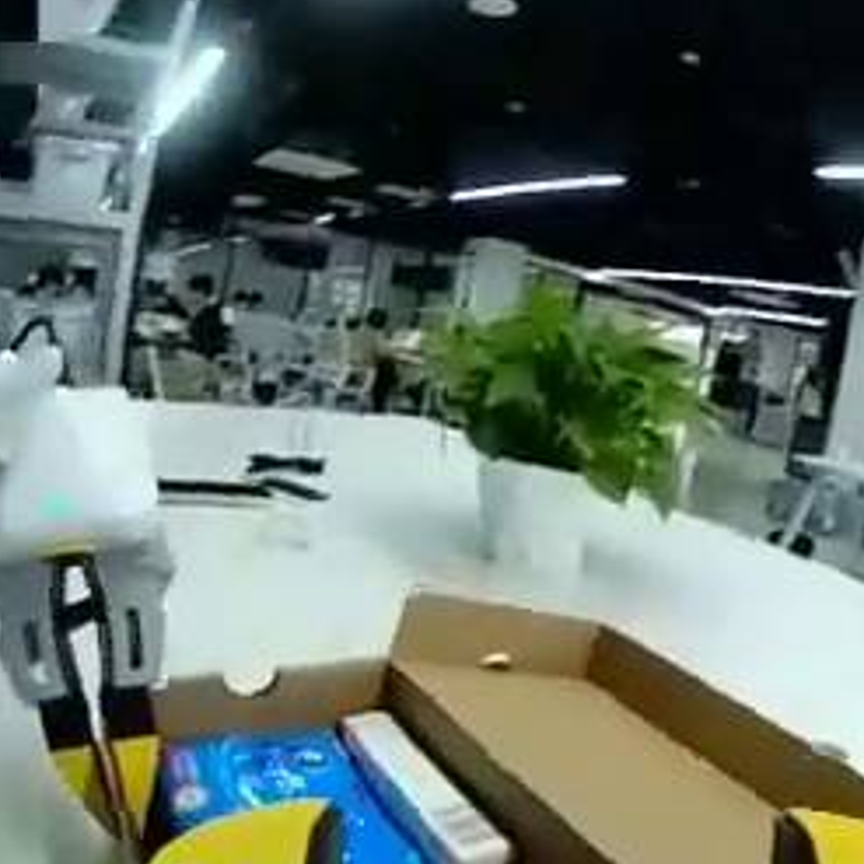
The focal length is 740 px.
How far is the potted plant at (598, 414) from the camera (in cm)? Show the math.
Actual size: about 26.0 cm
Edge pixels: (479, 451), (693, 385)
Apparent size = sqrt((693 - 479)^2 + (451 - 385)^2) = 224 px
Distance = focal length * actual size / apparent size = 740 * 26.0 / 224 = 85.9 cm
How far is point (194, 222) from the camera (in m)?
5.02
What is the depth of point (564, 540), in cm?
88.5
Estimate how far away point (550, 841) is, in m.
0.27
